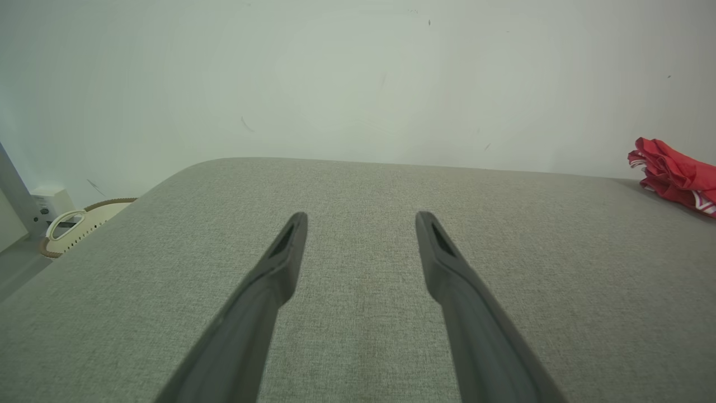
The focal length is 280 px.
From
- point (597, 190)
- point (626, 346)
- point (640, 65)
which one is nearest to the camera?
point (626, 346)

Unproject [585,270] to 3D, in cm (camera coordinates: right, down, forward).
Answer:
(21.8, 7.1, 24.7)

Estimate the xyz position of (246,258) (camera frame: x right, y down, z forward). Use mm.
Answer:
(-100, 60, 252)

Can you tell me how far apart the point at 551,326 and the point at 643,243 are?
19.6 cm

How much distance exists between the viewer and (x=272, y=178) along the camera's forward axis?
15.47 inches

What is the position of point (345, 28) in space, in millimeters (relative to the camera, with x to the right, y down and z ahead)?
(-18, -324, 525)

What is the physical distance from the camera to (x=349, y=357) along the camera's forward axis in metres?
0.182

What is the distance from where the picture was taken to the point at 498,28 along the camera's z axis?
51.7cm

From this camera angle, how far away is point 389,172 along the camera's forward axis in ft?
1.398

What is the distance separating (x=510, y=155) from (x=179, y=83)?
0.758 meters

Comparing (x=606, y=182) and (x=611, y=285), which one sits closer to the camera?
(x=611, y=285)

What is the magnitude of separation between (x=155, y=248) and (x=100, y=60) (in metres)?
0.563

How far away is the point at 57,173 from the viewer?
66.5 cm

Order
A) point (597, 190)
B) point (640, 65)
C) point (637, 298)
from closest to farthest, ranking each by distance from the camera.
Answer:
1. point (637, 298)
2. point (597, 190)
3. point (640, 65)

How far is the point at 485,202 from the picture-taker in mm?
347

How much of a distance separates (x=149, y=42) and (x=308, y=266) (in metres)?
0.611

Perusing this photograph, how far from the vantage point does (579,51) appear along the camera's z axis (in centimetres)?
52.9

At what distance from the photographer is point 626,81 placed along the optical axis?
55.0cm

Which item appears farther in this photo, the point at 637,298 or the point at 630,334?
the point at 637,298

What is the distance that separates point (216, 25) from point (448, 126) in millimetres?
522

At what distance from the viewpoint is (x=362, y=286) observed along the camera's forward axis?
227mm

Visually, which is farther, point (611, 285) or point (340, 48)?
point (340, 48)

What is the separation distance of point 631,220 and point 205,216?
0.526 metres
